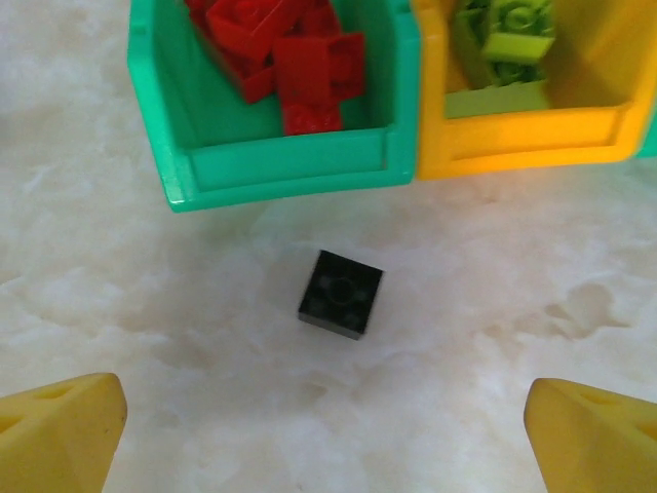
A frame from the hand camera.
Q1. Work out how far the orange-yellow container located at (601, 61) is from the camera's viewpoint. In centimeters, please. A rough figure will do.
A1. 21

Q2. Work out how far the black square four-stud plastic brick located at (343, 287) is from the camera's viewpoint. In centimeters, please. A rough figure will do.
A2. 19

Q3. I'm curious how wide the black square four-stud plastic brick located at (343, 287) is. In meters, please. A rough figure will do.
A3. 0.03

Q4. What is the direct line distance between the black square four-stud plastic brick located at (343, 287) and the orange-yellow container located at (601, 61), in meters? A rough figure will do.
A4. 0.19

